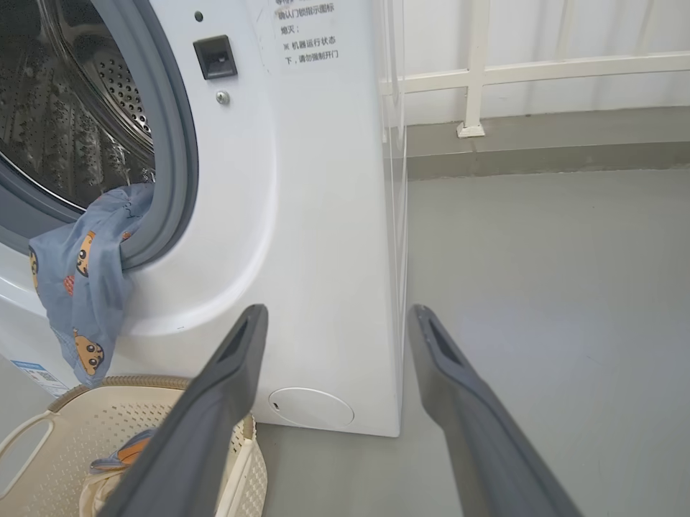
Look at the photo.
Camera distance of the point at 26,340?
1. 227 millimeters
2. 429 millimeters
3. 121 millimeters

2

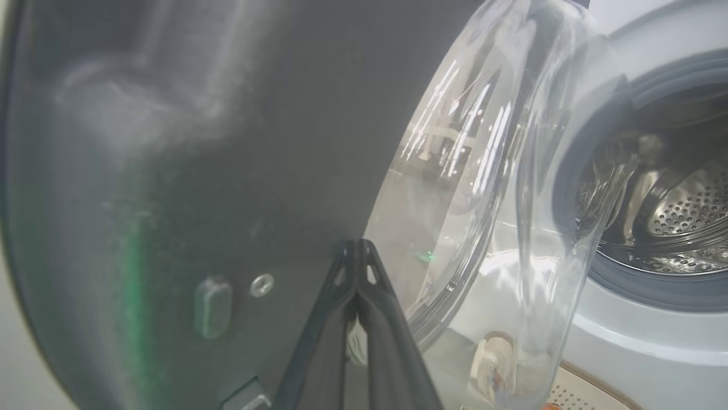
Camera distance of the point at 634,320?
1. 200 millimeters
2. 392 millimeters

2

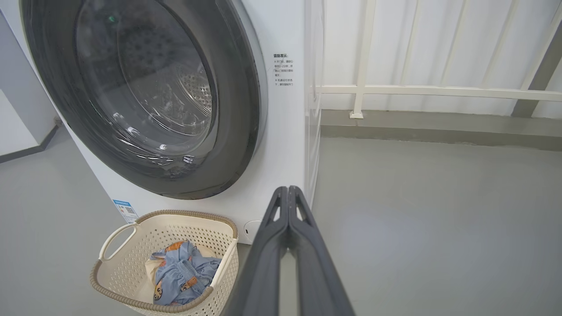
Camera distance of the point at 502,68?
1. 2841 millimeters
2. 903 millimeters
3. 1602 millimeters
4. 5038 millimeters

2

